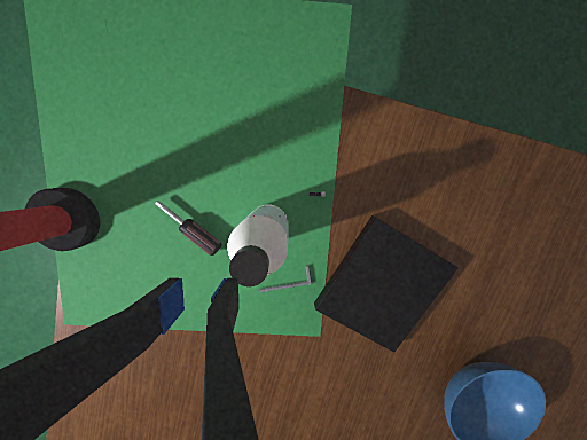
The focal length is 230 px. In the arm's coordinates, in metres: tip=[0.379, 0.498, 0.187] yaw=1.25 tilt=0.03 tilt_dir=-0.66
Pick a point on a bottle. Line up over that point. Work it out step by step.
Bottle: pixel (261, 237)
Spot straight below the gripper: (240, 243)
Gap right in the picture ≈ 0.018 m
Gap up in the picture ≈ 0.004 m
Picture right, in the arm's axes = (cos(yaw), sin(yaw)) = (cos(1.25), sin(1.25)) = (0.315, 0.949)
Picture up, in the arm's axes = (-sin(yaw), cos(yaw)) = (-0.949, 0.315)
Move = gap right × picture right + gap up × picture up = 0.018 × (0.315, 0.949) + 0.004 × (-0.949, 0.315) = (0.002, 0.018) m
New position = tip + move = (0.379, 0.498) + (0.002, 0.018) = (0.381, 0.516) m
Length of the move = √(0.002² + 0.018²) = 0.018 m
Lined up before moving (within 0.02 m)? 0.018 < 0.02, so yes
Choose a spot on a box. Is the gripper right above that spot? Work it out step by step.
Box: pixel (384, 284)
Spot straight below the gripper: (240, 243)
Gap right in the picture ≈ 0.184 m
Gap up in the picture ≈ -0.100 m
Picture right, in the arm's axes = (cos(yaw), sin(yaw)) = (cos(1.25), sin(1.25)) = (0.315, 0.949)
Picture up, in the arm's axes = (-sin(yaw), cos(yaw)) = (-0.949, 0.315)
Move = gap right × picture right + gap up × picture up = 0.184 × (0.315, 0.949) + (-0.100) × (-0.949, 0.315) = (0.153, 0.143) m
New position = tip + move = (0.379, 0.498) + (0.153, 0.143) = (0.532, 0.641) m
Length of the move = √(0.153² + 0.143²) = 0.209 m
Lined up (within 0.02 m)? 0.209 ≥ 0.02, so no
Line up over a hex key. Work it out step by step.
Hex key: pixel (292, 284)
Spot straight below the gripper: (240, 243)
Gap right in the picture ≈ 0.048 m
Gap up in the picture ≈ -0.109 m
Picture right, in the arm's axes = (cos(yaw), sin(yaw)) = (cos(1.25), sin(1.25)) = (0.315, 0.949)
Picture up, in the arm's axes = (-sin(yaw), cos(yaw)) = (-0.949, 0.315)
Move = gap right × picture right + gap up × picture up = 0.048 × (0.315, 0.949) + (-0.109) × (-0.949, 0.315) = (0.119, 0.011) m
New position = tip + move = (0.379, 0.498) + (0.119, 0.011) = (0.498, 0.509) m
Length of the move = √(0.119² + 0.011²) = 0.120 m
Lined up before moving (within 0.02 m)? 0.120 ≥ 0.02, so no
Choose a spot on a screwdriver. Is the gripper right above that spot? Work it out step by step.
Screwdriver: pixel (194, 232)
Spot straight below the gripper: (240, 243)
Gap right in the picture ≈ -0.090 m
Gap up in the picture ≈ -0.020 m (measured parallel to the ground, though from here the point appears above the landing spot)
Picture right, in the arm's axes = (cos(yaw), sin(yaw)) = (cos(1.25), sin(1.25)) = (0.315, 0.949)
Picture up, in the arm's axes = (-sin(yaw), cos(yaw)) = (-0.949, 0.315)
Move = gap right × picture right + gap up × picture up = -0.090 × (0.315, 0.949) + (-0.020) × (-0.949, 0.315) = (-0.009, -0.092) m
New position = tip + move = (0.379, 0.498) + (-0.009, -0.092) = (0.370, 0.406) m
Length of the move = √((-0.009)² + (-0.092)²) = 0.092 m
Lined up (within 0.02 m)? 0.092 ≥ 0.02, so no
